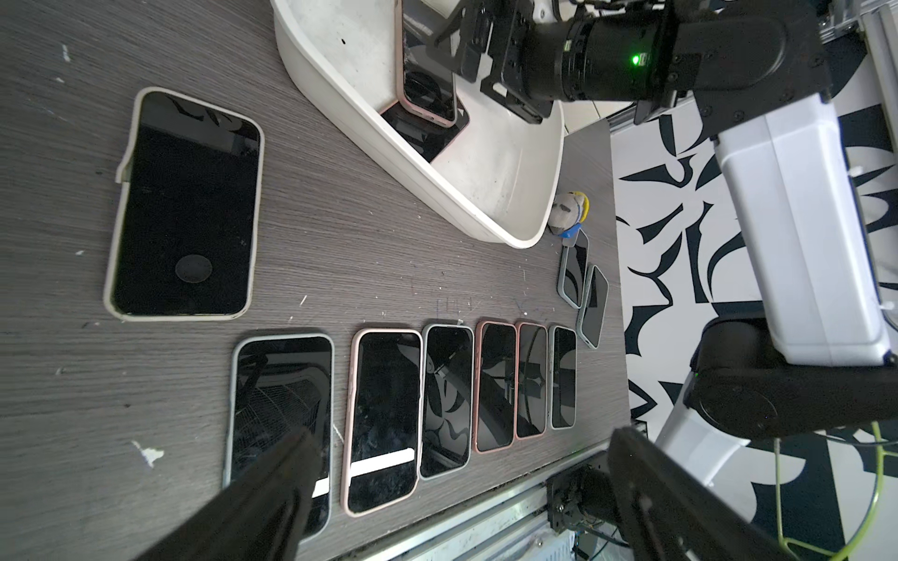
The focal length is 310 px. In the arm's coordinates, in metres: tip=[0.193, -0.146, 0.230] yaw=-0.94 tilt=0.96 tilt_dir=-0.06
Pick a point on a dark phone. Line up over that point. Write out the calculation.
Dark phone: at (447, 341)
Spot straight below the gripper: (275, 384)
Error right in the image ≈ 0.173 m
Error up in the image ≈ 0.032 m
Image right, in the arm's axes = (cos(yaw), sin(yaw)) = (cos(-0.94), sin(-0.94)) = (0.590, -0.808)
Image up, in the arm's axes = (-sin(yaw), cos(yaw)) = (0.808, 0.590)
Move = error right × image right + error up × image up = 0.173 × (0.590, -0.808) + 0.032 × (0.808, 0.590) = (0.128, -0.121) m
New position = tip + move = (0.193, -0.146) + (0.128, -0.121) = (0.321, -0.267) m
Distance to move = √(0.128² + (-0.121)²) = 0.176 m
Lined up already (within 0.02 m)? 0.176 ≥ 0.02, so no
